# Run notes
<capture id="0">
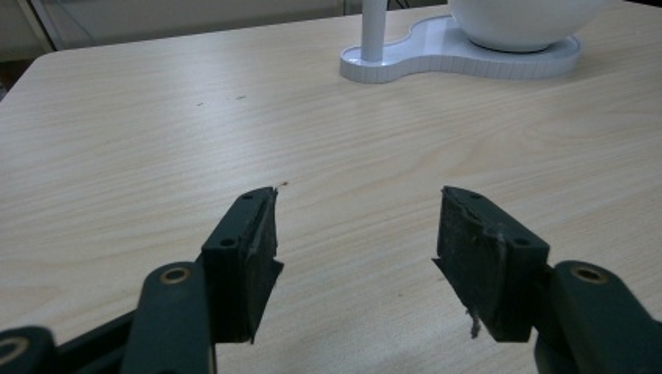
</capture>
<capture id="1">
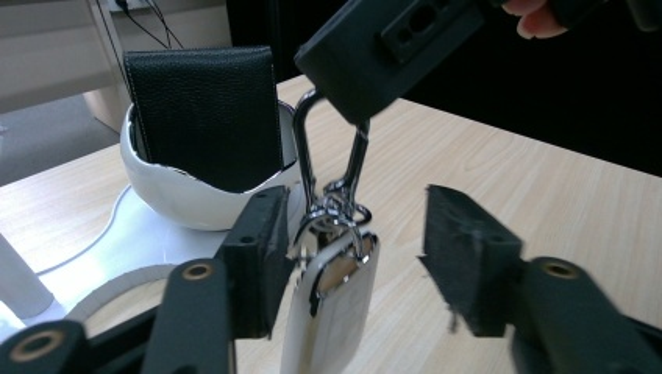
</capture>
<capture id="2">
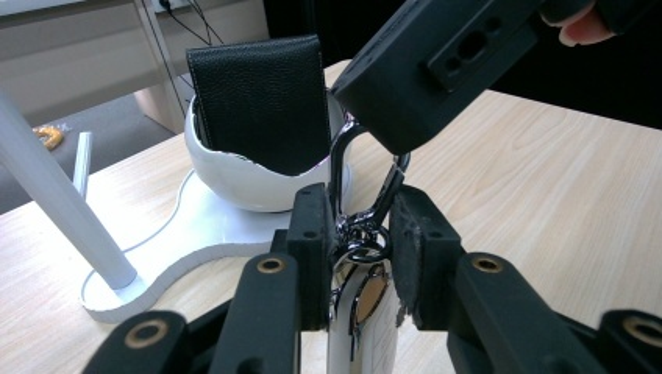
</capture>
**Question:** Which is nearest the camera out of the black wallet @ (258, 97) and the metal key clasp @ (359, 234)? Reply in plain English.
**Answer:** Pretty sure it's the metal key clasp.

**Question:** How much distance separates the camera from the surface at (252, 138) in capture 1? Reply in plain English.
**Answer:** It's roughly 26 centimetres from the lens.

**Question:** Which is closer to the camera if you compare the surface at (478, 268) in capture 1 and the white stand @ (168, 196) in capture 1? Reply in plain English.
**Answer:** The surface at (478, 268) in capture 1 is closest.

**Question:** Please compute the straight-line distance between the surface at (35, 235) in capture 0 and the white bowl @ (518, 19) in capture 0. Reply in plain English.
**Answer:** roughly 36 centimetres

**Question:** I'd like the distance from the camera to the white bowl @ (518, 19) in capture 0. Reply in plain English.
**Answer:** That's 28 centimetres.

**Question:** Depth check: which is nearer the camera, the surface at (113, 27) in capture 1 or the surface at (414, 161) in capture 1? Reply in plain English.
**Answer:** The surface at (414, 161) in capture 1 is nearer the lens.

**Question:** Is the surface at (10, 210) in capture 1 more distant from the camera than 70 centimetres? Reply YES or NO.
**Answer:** NO

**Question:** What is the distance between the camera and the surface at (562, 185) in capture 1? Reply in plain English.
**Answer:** Depth: 36 centimetres.

